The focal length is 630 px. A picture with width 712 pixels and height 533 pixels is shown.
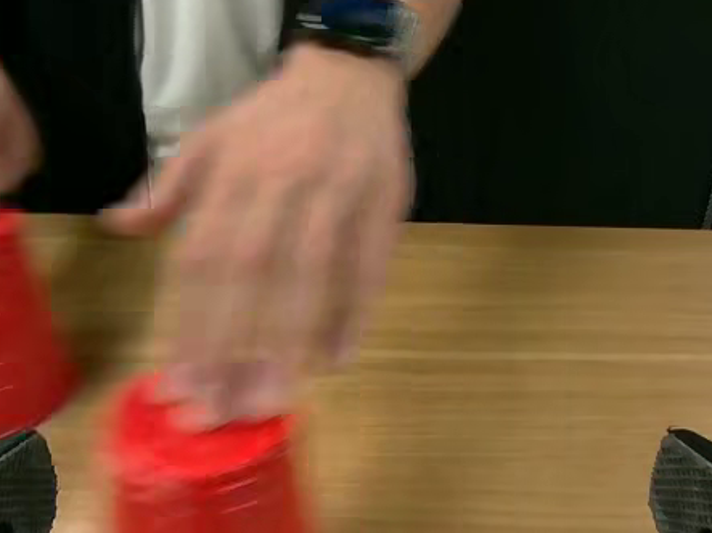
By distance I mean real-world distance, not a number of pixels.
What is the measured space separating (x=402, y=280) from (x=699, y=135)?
1.779ft

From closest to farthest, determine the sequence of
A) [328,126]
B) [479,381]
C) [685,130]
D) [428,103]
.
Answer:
[328,126] → [479,381] → [428,103] → [685,130]

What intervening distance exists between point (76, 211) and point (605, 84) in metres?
0.659

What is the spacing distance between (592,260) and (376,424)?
306 mm

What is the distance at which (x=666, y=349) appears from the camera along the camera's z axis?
457 mm

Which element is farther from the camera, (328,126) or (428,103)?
(428,103)

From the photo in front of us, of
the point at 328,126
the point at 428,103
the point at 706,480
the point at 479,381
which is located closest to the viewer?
the point at 706,480

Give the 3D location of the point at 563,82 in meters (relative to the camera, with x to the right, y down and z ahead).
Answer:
(0.259, -0.230, 0.770)

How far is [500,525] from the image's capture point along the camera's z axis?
0.315m

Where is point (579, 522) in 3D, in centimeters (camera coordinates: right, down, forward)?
(11.2, 12.8, 31.8)

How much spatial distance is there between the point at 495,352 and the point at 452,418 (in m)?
0.081

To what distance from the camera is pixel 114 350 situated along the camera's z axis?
43.0 cm

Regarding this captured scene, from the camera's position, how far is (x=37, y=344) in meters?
0.357

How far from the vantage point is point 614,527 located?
31.5cm

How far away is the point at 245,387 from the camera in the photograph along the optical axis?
0.705 feet

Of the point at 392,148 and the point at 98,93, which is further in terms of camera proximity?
the point at 98,93

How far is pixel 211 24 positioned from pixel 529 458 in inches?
19.73

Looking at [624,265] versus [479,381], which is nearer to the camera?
[479,381]

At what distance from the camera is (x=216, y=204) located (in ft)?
0.735

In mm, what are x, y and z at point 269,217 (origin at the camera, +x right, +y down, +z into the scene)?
(-30, -17, 219)

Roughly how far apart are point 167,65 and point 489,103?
0.385 metres

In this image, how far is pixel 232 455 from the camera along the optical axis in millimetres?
199

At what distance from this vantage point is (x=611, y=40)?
754mm
